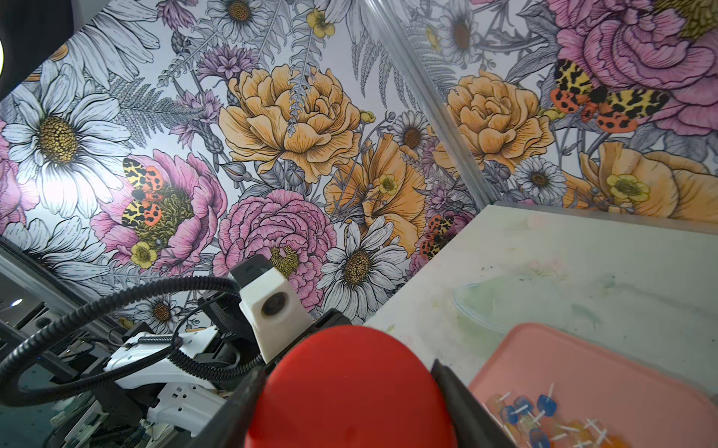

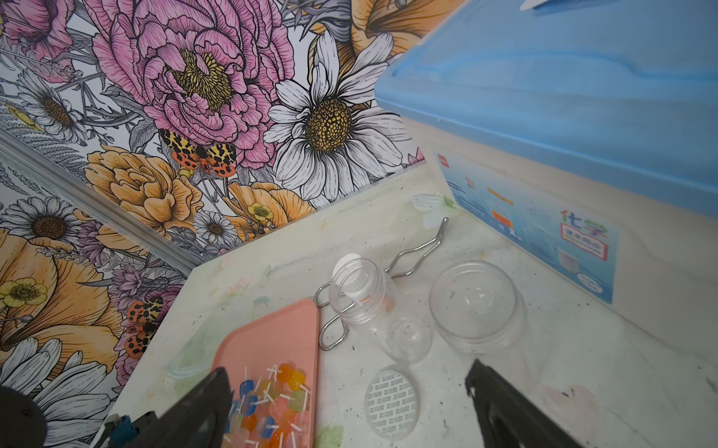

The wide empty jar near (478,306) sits 15 cm from the camera.
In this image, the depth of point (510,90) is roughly 15 cm.
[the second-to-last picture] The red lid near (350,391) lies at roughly 7 cm from the camera.
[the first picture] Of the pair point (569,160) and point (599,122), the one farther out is point (569,160).
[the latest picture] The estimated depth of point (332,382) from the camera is 30 cm.
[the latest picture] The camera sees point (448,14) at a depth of 36 cm.
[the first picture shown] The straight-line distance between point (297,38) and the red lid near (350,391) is 75 cm.
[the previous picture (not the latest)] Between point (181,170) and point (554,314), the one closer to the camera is point (554,314).
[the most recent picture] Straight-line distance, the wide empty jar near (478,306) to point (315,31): 43 cm.
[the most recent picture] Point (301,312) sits 40 cm from the camera.
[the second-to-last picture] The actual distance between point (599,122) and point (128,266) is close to 104 cm.
